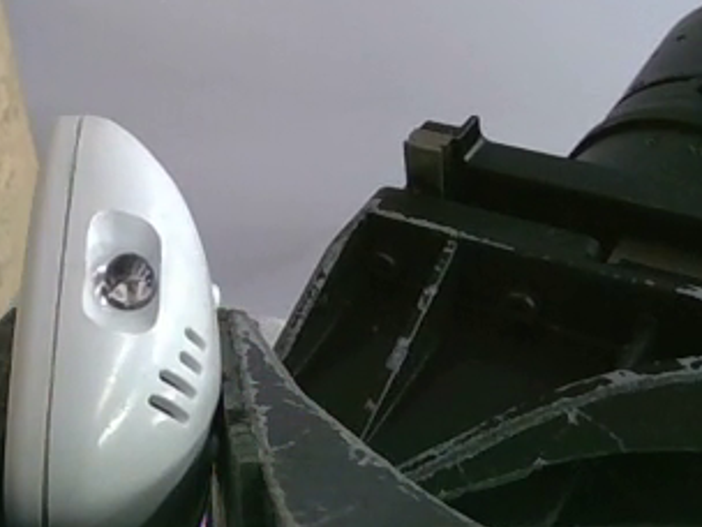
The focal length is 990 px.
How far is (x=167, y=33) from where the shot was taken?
29.85 inches

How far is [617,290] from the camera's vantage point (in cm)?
19.3

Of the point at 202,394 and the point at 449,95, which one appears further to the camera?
the point at 449,95

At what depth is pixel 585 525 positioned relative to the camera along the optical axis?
0.658 feet

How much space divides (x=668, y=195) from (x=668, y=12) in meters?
0.644

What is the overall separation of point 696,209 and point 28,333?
147mm

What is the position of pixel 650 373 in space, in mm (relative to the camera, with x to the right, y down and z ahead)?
(50, 18, 181)

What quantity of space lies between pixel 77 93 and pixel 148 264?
2.339ft

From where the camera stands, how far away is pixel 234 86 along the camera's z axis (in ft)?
2.543

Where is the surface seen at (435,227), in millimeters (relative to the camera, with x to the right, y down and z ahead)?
(16, -8, 206)

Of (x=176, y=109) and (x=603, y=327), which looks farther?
(x=176, y=109)

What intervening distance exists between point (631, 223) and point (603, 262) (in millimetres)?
13

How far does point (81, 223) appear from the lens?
0.298 ft

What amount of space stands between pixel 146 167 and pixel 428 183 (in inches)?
4.86

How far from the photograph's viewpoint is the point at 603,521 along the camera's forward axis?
20.0 centimetres

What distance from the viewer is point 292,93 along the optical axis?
0.781 metres

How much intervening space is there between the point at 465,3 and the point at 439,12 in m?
0.021

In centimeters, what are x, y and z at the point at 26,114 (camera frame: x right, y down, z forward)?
(-24.1, -11.0, 70.5)

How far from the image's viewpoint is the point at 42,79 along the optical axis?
0.757 metres

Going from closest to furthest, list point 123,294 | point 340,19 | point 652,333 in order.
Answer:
point 123,294
point 652,333
point 340,19

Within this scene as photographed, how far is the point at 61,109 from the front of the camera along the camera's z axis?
2.509ft

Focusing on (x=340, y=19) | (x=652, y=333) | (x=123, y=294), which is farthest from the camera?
(x=340, y=19)
